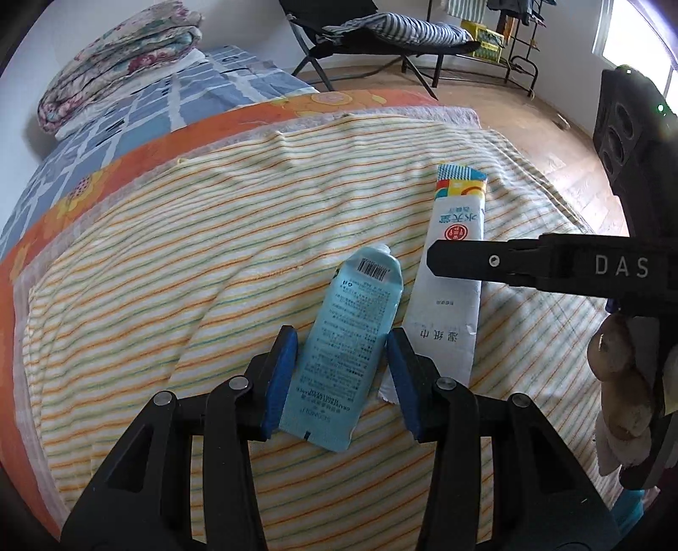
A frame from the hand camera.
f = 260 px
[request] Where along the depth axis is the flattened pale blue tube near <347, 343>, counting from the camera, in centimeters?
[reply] Maybe 11.7 cm.
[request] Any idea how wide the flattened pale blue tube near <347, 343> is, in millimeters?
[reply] Approximately 36 mm.
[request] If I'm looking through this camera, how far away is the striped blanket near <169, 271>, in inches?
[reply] About 5.5 in from the camera.
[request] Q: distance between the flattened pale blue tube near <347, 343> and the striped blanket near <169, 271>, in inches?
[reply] I'd say 4.6 in.
